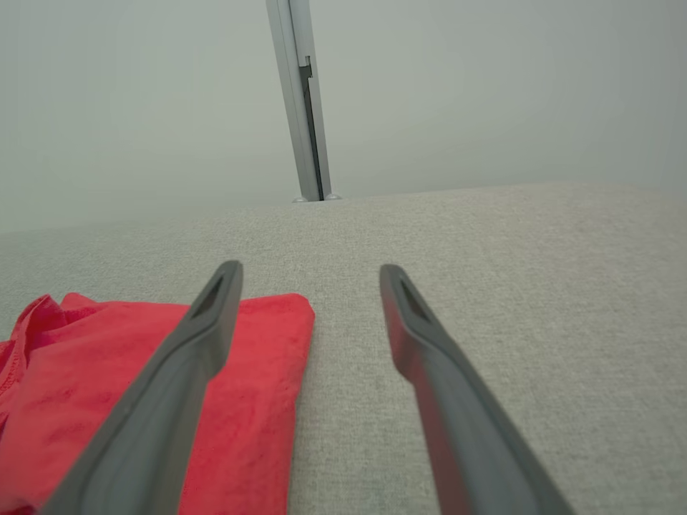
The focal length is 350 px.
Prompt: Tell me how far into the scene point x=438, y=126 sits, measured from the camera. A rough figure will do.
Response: 25 in.

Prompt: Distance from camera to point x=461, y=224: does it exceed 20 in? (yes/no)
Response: No.

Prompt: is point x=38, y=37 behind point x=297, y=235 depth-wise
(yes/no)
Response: Yes.

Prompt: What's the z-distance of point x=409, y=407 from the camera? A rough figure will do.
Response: 7 in.

